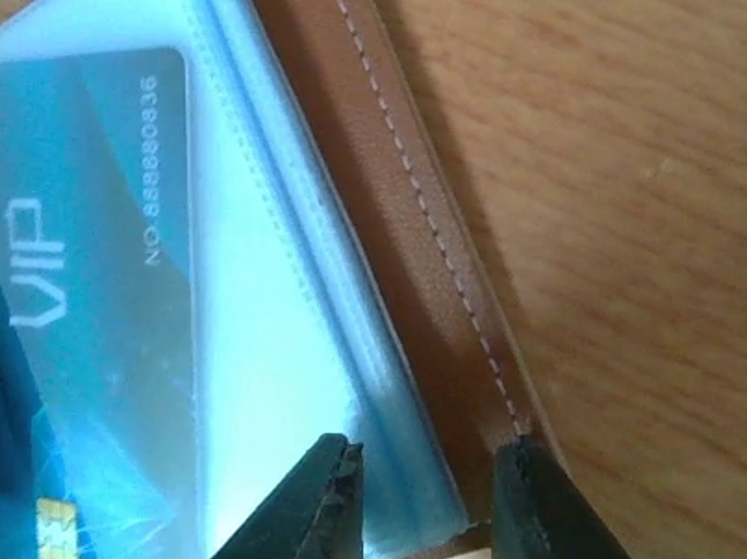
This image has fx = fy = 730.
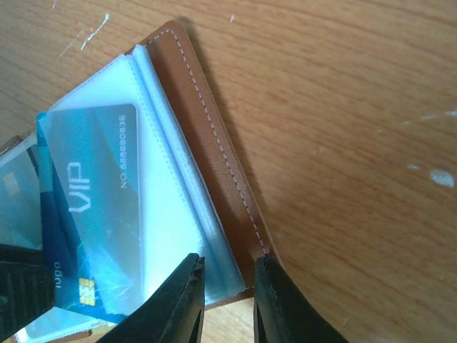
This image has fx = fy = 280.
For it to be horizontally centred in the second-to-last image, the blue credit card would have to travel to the right.
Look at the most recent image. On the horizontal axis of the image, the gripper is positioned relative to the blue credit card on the right.
